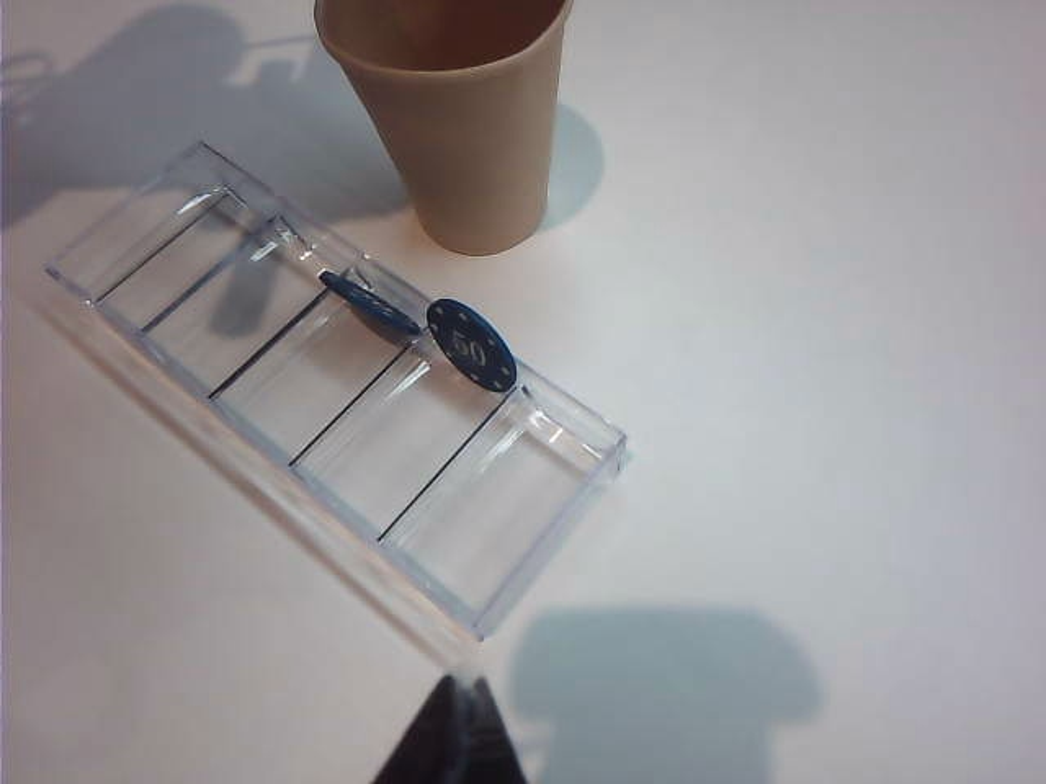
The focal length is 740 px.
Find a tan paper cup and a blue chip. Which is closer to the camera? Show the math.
Tan paper cup: pixel (455, 77), depth ≈ 20.9 cm
Blue chip: pixel (463, 334), depth ≈ 24.2 cm
Compare the depths: 20.9 < 24.2
Closer to the camera: tan paper cup
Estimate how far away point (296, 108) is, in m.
0.332
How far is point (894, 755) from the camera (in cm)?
20.7
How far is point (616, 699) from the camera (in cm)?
21.7
